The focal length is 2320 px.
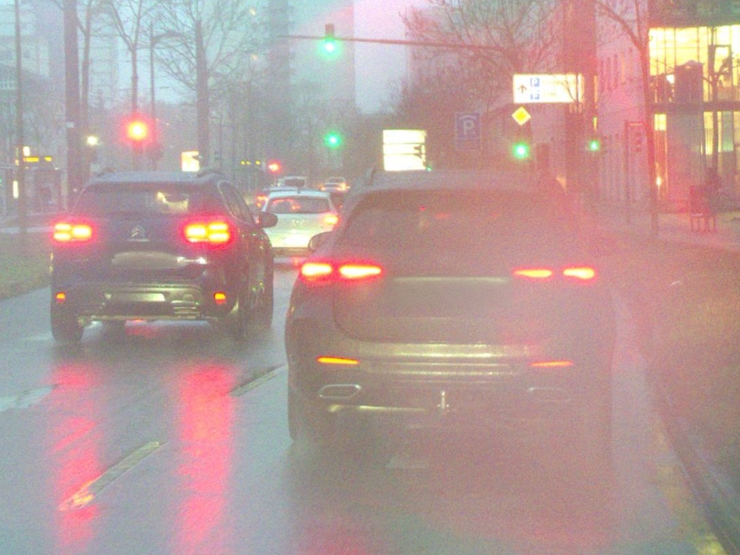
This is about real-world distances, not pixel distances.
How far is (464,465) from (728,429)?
1.48 metres

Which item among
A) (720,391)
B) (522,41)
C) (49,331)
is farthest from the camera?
(522,41)

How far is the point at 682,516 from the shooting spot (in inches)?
478

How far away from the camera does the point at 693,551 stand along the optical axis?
1221 cm

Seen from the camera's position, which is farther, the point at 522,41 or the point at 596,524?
the point at 522,41

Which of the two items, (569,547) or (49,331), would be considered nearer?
(569,547)

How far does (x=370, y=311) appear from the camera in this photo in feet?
40.4

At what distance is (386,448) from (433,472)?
283 mm

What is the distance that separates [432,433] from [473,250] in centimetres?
98

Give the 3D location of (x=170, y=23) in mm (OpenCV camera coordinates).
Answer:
(-5967, -7543, 69420)

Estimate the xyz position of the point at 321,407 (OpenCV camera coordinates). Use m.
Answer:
(-0.26, 0.68, 12.35)

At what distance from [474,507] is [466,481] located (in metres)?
0.15

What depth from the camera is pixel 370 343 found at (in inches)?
485

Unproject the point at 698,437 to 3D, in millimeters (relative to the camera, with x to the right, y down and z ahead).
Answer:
(1740, 840, 12338)

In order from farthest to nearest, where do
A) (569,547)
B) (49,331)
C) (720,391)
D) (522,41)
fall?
(522,41) → (49,331) → (720,391) → (569,547)

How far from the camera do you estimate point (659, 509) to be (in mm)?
12165

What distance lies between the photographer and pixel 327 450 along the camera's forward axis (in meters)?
12.3

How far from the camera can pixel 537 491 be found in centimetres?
1223

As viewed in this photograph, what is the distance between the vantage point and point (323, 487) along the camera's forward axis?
40.3 feet

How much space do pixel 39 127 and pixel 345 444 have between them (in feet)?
105

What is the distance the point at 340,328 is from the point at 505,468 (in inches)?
45.0

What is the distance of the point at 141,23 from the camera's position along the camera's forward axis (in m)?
69.5
